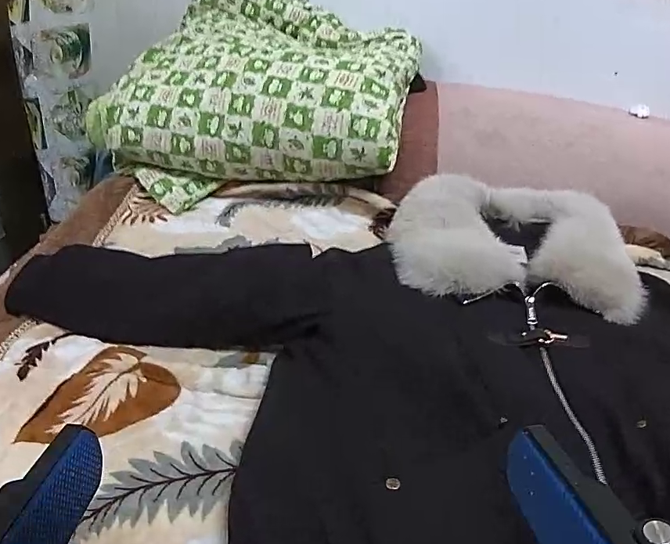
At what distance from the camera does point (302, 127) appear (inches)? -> About 27 inches from the camera.
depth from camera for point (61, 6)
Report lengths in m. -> Roughly 0.80 meters from the viewpoint.
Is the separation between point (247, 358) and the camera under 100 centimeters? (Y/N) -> Y
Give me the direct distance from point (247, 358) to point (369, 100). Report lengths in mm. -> ~413 millimeters
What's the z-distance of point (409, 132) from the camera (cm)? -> 78 centimeters, roughly.
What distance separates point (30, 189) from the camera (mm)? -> Depth: 981 millimeters.
